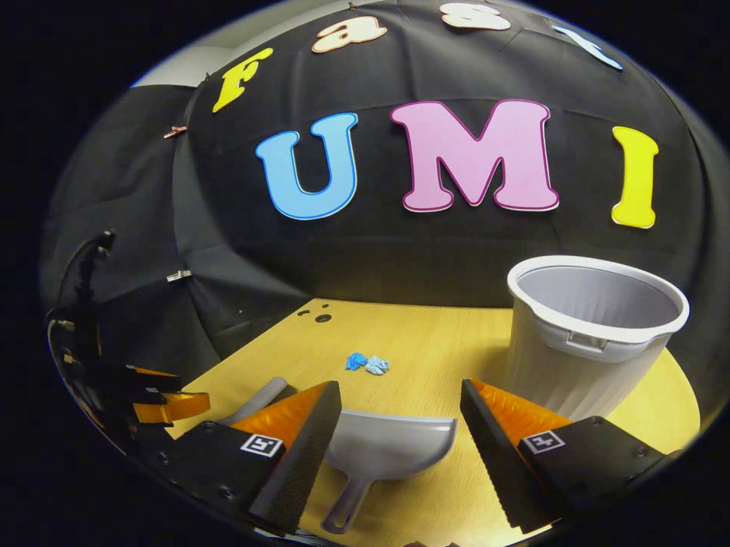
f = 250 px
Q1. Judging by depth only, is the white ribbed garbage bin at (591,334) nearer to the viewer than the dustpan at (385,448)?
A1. yes

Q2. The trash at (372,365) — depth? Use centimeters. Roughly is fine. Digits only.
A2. 46

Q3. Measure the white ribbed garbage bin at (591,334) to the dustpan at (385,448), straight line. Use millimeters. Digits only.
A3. 319

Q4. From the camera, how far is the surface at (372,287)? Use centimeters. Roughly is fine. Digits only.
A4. 74

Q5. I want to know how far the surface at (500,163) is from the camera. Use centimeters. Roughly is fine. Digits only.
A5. 44

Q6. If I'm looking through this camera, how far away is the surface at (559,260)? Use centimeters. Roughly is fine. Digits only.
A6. 27

